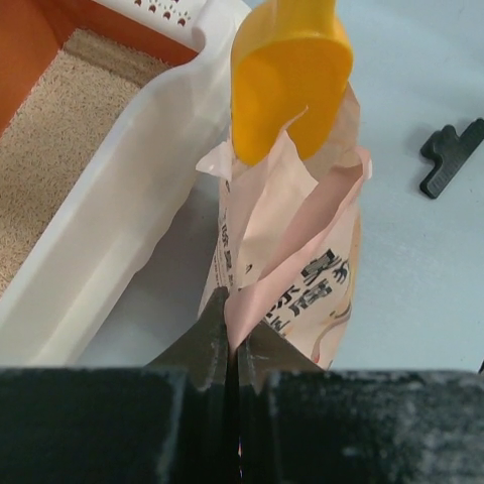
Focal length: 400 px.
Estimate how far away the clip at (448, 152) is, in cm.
41.9
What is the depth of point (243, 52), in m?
0.177
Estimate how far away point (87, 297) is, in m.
0.300
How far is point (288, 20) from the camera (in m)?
0.165
